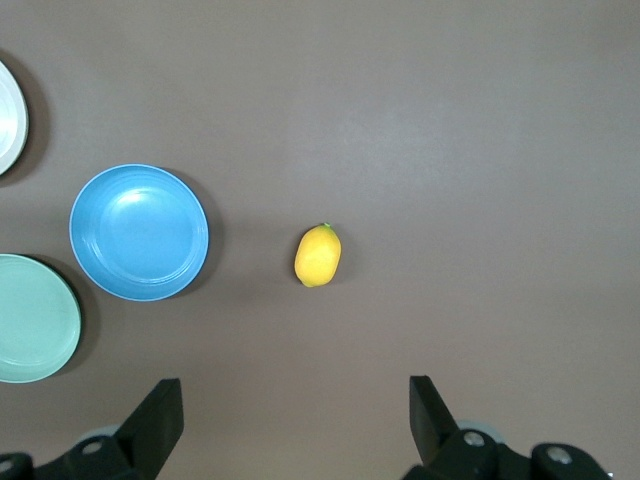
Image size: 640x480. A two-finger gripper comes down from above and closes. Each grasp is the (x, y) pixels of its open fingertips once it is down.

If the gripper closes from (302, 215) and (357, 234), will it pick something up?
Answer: No

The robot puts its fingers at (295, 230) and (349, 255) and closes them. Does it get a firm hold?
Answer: Yes

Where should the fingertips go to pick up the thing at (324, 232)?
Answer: [[291, 247], [344, 263]]

